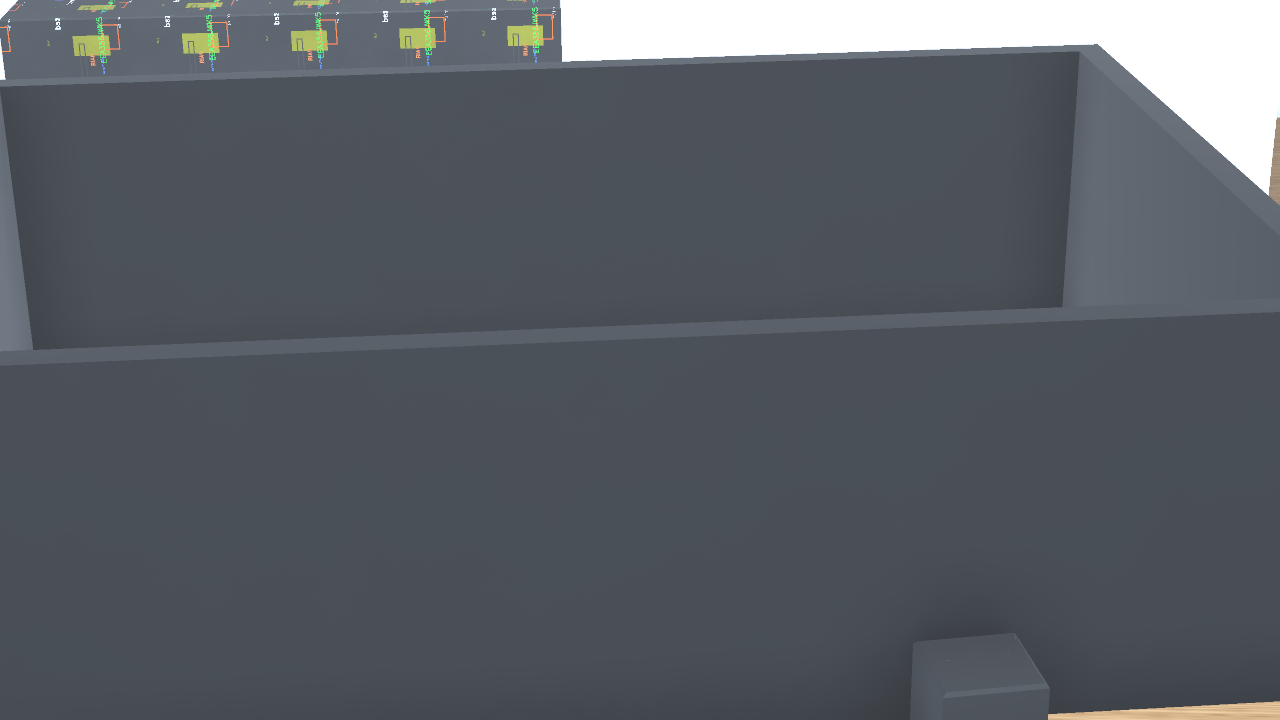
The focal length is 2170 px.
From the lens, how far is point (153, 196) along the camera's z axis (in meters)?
1.16

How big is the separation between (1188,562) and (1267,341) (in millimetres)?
95

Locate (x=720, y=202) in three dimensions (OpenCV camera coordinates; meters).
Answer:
(0.044, -0.086, 1.185)

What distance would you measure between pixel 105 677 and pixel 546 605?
0.17 m

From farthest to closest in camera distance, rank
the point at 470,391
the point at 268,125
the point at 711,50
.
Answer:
the point at 711,50 > the point at 268,125 > the point at 470,391

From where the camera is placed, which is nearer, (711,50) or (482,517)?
(482,517)

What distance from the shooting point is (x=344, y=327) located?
1.19m

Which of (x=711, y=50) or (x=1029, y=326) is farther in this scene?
(x=711, y=50)

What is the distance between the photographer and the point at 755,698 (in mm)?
857

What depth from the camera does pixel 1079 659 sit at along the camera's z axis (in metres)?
0.86

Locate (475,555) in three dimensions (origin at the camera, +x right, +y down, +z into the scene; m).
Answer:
(-0.062, 0.074, 0.822)

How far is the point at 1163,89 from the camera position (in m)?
1.45

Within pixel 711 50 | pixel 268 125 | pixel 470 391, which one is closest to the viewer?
pixel 470 391

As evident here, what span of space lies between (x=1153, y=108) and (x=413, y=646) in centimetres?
47.3

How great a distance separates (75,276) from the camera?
1170 millimetres

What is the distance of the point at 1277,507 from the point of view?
844mm

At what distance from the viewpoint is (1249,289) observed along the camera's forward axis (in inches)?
36.52

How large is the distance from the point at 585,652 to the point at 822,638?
0.305 feet

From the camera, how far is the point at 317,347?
79.0 centimetres

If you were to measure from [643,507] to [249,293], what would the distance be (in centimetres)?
43.0

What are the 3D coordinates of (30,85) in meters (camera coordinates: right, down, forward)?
(-0.317, -0.143, 1.129)

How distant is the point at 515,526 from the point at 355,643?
0.257ft
